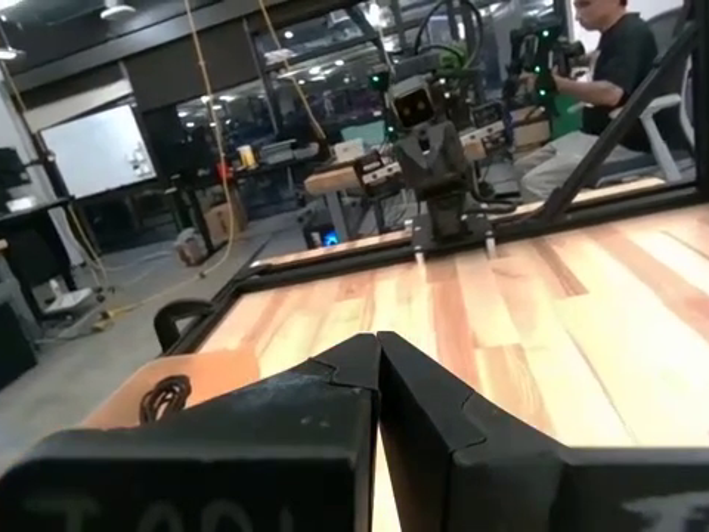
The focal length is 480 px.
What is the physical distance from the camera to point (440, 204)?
2.452 ft

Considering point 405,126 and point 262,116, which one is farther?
point 262,116

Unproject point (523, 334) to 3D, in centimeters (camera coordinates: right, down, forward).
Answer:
(16.6, 6.8, 48.1)

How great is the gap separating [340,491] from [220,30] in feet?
17.09

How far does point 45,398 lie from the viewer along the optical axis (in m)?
2.77

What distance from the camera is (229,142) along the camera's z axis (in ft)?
15.25

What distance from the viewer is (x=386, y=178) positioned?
598 millimetres

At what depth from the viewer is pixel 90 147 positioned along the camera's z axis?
439.3cm

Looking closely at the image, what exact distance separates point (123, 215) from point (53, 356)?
2105 mm

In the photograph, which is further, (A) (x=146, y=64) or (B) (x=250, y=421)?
(A) (x=146, y=64)

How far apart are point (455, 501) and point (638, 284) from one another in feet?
1.80

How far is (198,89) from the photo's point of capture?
4592mm

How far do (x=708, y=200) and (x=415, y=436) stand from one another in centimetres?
79.5

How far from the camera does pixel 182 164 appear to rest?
464.2cm

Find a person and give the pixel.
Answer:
(612, 61)

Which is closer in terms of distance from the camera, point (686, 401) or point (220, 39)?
point (686, 401)

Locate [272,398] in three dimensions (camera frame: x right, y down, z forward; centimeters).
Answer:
(-1.1, 1.8, 6.3)

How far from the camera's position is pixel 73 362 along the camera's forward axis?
3.21m
